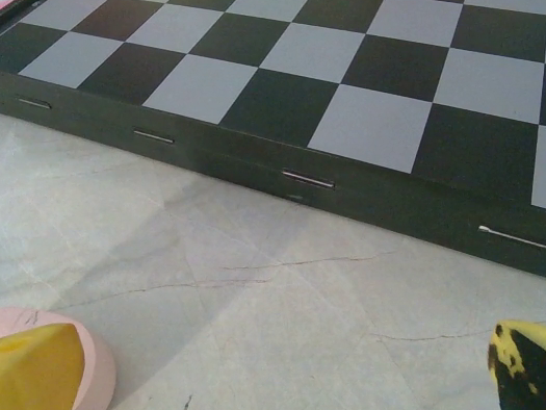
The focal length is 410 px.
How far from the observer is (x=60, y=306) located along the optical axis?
6.87 inches

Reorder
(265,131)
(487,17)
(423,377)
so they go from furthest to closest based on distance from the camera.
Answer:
(487,17), (265,131), (423,377)

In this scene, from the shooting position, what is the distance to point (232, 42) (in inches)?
8.04

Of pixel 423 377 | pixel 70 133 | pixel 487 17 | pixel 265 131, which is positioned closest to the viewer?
pixel 423 377

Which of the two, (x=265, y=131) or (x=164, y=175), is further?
(x=164, y=175)

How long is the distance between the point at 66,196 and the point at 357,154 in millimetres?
150

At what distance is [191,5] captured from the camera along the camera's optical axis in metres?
0.23

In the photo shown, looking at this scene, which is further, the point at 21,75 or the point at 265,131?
the point at 21,75

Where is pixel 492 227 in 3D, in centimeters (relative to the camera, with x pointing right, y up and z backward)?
(8.0, -0.8, -14.8)

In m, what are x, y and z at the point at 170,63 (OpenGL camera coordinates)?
(-0.051, 0.069, -0.199)

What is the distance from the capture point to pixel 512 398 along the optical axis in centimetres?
8.5

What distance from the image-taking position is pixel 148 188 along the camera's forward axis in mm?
207

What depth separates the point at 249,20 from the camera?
21.5 centimetres

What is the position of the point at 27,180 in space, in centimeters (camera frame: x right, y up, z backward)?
(-13.2, 1.3, -21.9)

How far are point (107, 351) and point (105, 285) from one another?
3.5cm

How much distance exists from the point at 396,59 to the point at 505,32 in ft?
0.18

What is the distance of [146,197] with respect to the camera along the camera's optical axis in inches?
8.03

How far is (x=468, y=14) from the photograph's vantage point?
19.9 centimetres

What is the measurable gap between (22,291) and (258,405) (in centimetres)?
11.5

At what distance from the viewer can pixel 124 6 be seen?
23.7cm

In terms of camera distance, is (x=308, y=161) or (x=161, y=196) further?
(x=161, y=196)

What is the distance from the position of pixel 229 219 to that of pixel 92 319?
71mm

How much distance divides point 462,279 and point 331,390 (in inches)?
2.69
